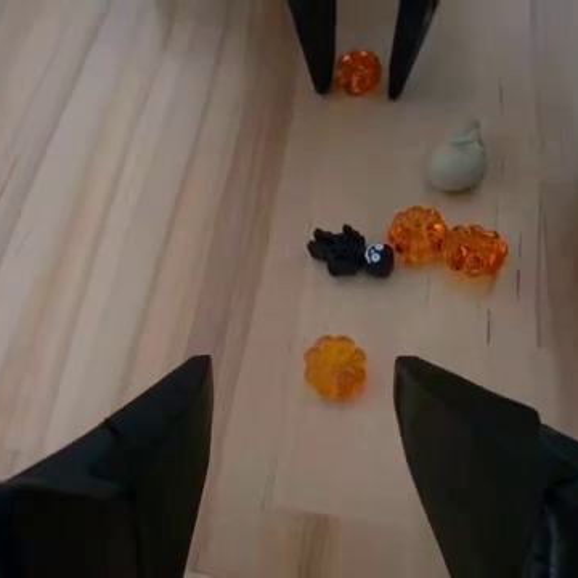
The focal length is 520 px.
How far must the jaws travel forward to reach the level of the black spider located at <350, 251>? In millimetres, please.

105 mm.

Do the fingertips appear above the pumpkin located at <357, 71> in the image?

No.

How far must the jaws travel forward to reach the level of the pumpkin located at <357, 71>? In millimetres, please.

179 mm.

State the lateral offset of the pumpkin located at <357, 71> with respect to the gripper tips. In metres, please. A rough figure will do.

0.03 m right.

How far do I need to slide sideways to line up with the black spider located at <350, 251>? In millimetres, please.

22 mm right.

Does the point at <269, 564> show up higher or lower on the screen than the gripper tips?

Lower.

